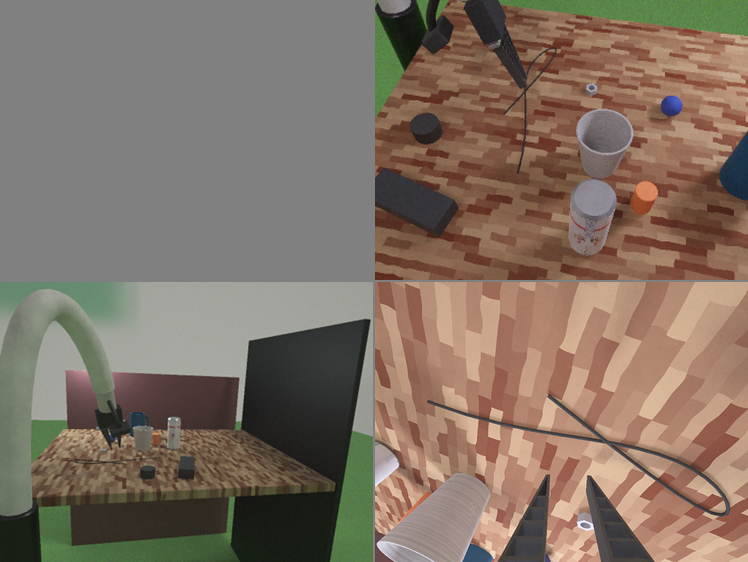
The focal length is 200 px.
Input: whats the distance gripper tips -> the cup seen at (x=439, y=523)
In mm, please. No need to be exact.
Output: 151 mm
